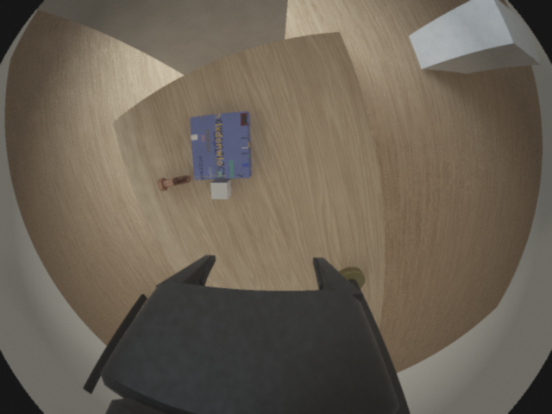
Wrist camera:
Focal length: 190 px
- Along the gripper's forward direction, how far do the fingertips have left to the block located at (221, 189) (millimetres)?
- Close to 236 mm.
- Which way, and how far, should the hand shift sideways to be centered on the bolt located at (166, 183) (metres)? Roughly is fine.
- 0.22 m to the left to line up with the bolt located at (166, 183).
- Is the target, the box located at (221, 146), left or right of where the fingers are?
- Hmm, left.
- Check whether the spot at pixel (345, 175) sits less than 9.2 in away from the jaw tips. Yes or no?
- no
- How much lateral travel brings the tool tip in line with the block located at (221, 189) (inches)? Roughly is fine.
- Should be 4 in to the left.
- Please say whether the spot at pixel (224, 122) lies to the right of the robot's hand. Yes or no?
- no
